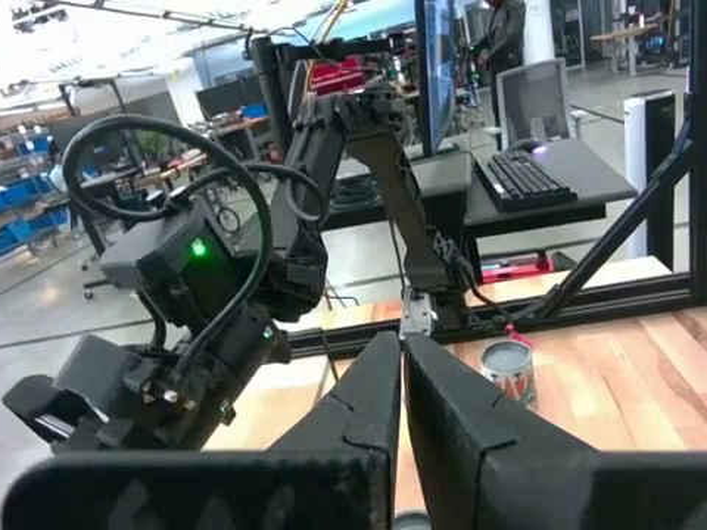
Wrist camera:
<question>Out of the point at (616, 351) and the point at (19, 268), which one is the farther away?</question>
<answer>The point at (19, 268)</answer>
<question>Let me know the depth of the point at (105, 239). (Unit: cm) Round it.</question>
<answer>450 cm</answer>
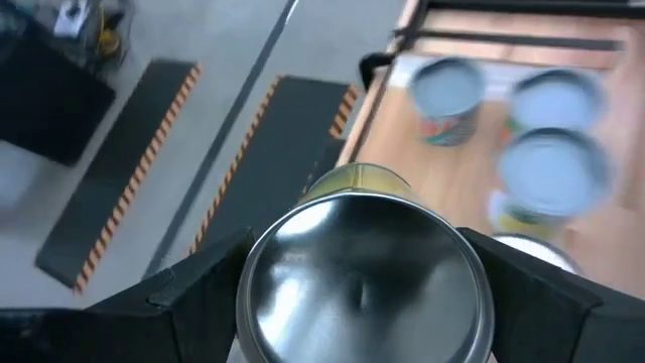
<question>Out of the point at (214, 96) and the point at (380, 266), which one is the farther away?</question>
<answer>The point at (214, 96)</answer>
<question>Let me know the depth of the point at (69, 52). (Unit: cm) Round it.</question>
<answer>237 cm</answer>
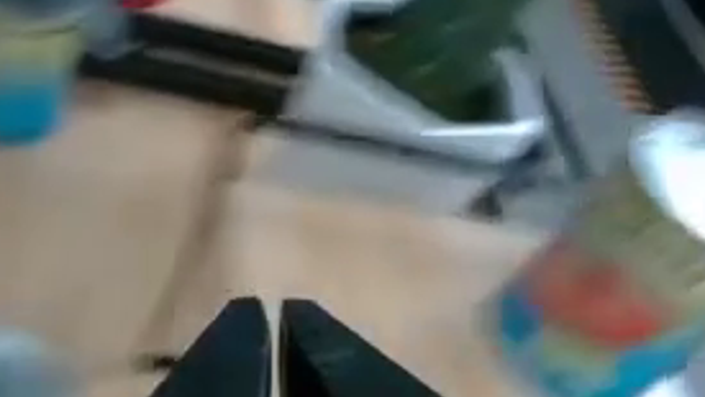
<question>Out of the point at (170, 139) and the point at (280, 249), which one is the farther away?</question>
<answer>The point at (170, 139)</answer>
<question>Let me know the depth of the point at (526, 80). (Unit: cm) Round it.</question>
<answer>52 cm</answer>
